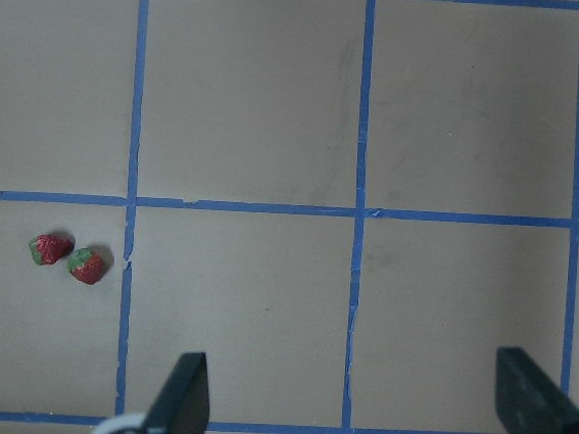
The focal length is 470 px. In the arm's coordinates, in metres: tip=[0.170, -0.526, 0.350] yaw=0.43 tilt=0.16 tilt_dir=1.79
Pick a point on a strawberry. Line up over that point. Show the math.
Strawberry: pixel (49, 249)
Where the gripper would land: (317, 263)
Offset right in the image ≈ -0.273 m
Offset up in the image ≈ 0.023 m
Image right, in the arm's axes = (cos(yaw), sin(yaw)) = (cos(0.43), sin(0.43)) = (0.909, 0.417)
Image up, in the arm's axes = (-sin(yaw), cos(yaw)) = (-0.417, 0.909)
Move = offset right * image right + offset up * image up = -0.273 * (0.909, 0.417) + 0.023 * (-0.417, 0.909) = (-0.258, -0.093) m
Target = tip + move = (0.170, -0.526) + (-0.258, -0.093) = (-0.088, -0.619) m
Length of the move = sqrt((-0.258)^2 + (-0.093)^2) = 0.274 m
Lined up already (within 0.02 m)? 0.274 >= 0.02, so no
